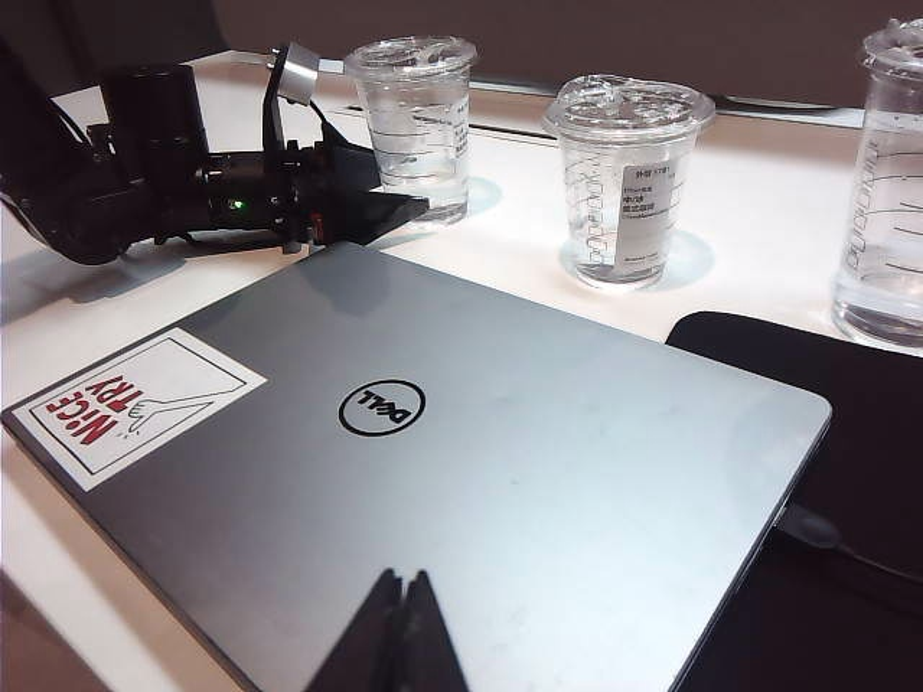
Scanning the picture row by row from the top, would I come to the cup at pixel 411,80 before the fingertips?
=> Yep
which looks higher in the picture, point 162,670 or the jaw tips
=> The jaw tips
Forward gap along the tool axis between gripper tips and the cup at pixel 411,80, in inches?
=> 15.8 in
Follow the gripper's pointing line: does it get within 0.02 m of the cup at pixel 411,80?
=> Nope
